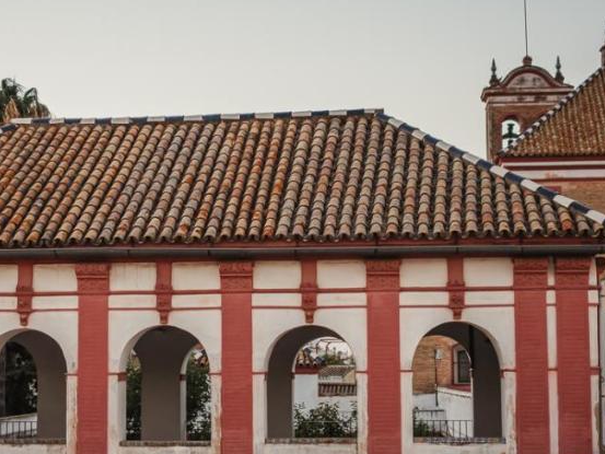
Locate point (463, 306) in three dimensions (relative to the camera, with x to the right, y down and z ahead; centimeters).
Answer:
(211, 105, 1365)

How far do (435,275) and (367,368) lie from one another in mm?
1522

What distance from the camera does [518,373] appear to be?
44.3 feet

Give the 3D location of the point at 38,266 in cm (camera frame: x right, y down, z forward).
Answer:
(-359, 54, 1400)

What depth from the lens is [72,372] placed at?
13894mm

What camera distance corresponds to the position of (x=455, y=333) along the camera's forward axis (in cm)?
1819

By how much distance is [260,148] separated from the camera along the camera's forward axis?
16.4 m

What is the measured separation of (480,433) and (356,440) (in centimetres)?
400

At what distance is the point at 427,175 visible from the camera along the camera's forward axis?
593 inches

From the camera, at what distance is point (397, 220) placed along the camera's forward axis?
1373cm

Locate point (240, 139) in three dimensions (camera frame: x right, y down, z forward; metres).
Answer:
(-1.01, -1.41, 16.78)

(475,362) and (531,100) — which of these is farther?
(531,100)

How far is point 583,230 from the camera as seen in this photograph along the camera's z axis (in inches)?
527

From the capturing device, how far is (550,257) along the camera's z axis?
1361 cm

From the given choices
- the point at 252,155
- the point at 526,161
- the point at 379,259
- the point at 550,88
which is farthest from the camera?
the point at 550,88

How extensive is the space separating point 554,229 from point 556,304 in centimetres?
101

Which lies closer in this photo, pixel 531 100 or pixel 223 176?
pixel 223 176

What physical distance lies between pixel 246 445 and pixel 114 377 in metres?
2.00

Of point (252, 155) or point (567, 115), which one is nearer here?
point (252, 155)

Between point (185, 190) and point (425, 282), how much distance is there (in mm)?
3808

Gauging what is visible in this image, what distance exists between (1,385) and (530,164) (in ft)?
46.1

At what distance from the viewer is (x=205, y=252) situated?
13.6m

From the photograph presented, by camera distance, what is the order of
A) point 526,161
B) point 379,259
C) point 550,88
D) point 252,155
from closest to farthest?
point 379,259, point 252,155, point 526,161, point 550,88
